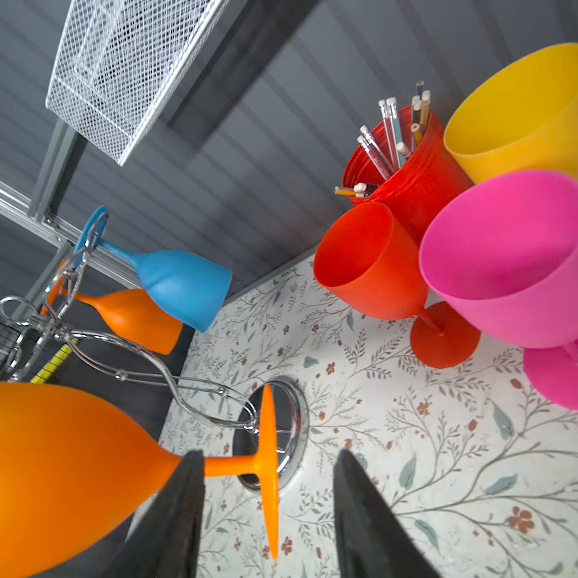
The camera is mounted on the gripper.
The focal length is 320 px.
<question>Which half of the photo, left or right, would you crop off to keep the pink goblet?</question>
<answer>Left.</answer>
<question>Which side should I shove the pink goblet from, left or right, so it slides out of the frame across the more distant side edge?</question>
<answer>Right.</answer>
